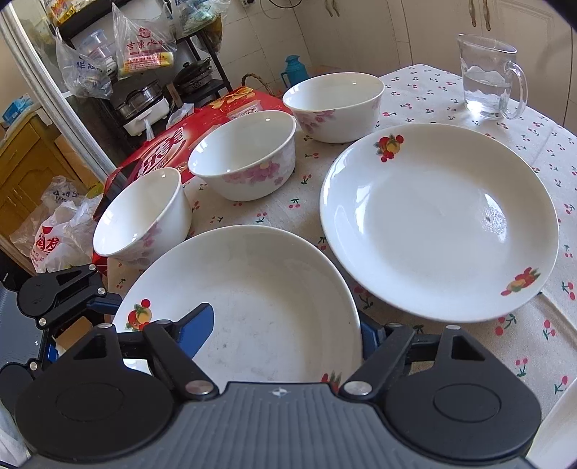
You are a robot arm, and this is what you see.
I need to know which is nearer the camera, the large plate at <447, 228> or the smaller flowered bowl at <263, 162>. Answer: the large plate
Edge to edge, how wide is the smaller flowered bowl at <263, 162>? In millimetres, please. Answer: 84 millimetres
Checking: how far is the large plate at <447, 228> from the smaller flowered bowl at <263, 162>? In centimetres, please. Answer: 15.1 centimetres
